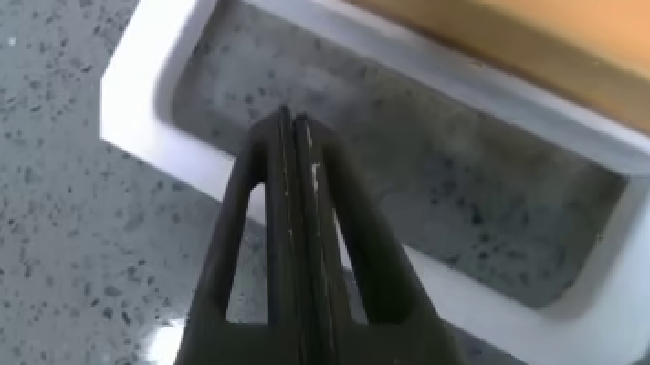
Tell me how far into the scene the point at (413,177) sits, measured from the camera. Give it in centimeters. 18.2 centimeters.
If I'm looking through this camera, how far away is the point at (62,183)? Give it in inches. 7.2 inches.
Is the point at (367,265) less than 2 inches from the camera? No.
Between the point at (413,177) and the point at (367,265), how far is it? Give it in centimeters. 9.1 centimeters.
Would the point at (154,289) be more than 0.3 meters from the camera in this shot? No.
